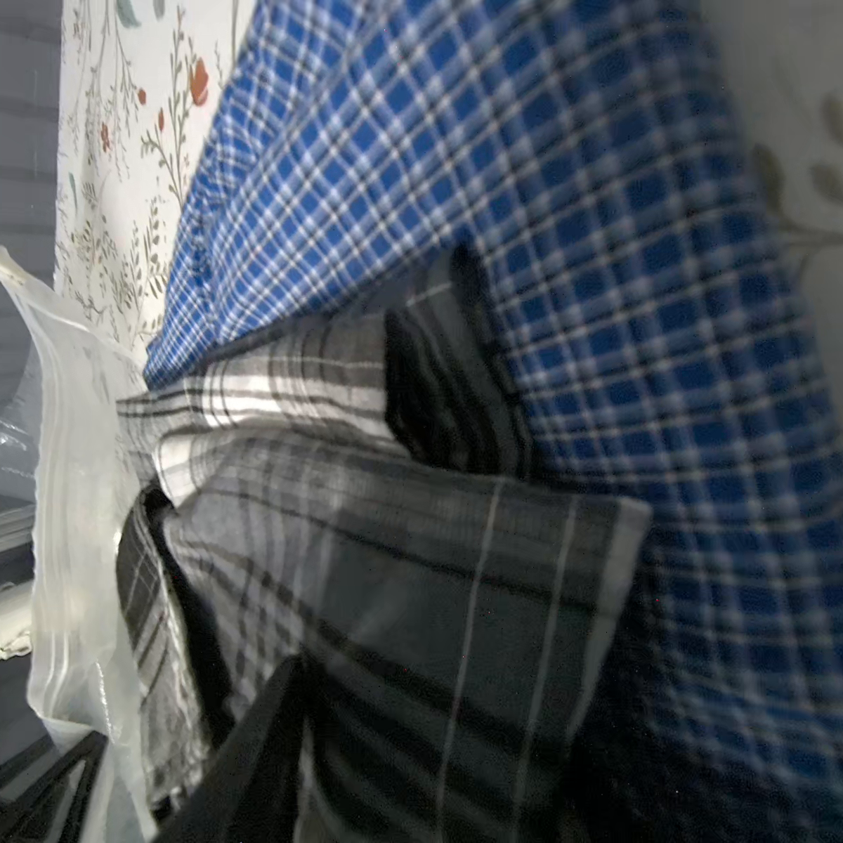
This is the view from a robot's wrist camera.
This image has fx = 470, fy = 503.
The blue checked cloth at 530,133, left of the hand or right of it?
Right.
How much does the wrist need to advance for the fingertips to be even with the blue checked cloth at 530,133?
0.009m.
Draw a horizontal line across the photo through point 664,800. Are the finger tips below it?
No.
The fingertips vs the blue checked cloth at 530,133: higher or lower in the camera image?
Lower.
